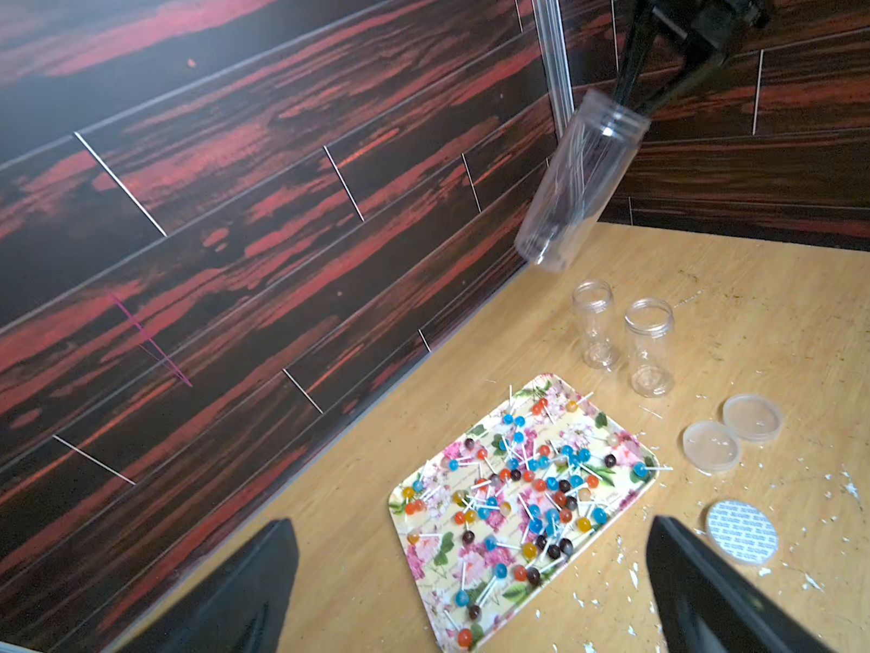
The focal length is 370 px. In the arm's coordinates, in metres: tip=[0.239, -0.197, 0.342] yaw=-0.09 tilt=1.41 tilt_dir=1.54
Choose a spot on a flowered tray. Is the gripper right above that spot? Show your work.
Flowered tray: pixel (421, 560)
Spot straight below the gripper: below the picture
Gap right in the picture ~ -0.171 m
Gap up in the picture ~ 0.151 m
Picture right, in the arm's axes = (cos(yaw), sin(yaw)) = (cos(-0.09), sin(-0.09)) = (0.996, -0.090)
Picture up, in the arm's axes = (-sin(yaw), cos(yaw)) = (0.090, 0.996)
Move = gap right * picture right + gap up * picture up = -0.171 * (0.996, -0.090) + 0.151 * (0.090, 0.996) = (-0.157, 0.166) m
Goal = tip + move = (0.239, -0.197) + (-0.157, 0.166) = (0.082, -0.031) m
Distance to move = sqrt((-0.157)**2 + 0.166**2) = 0.228 m
Lined up (within 0.02 m)? 0.228 >= 0.02, so no
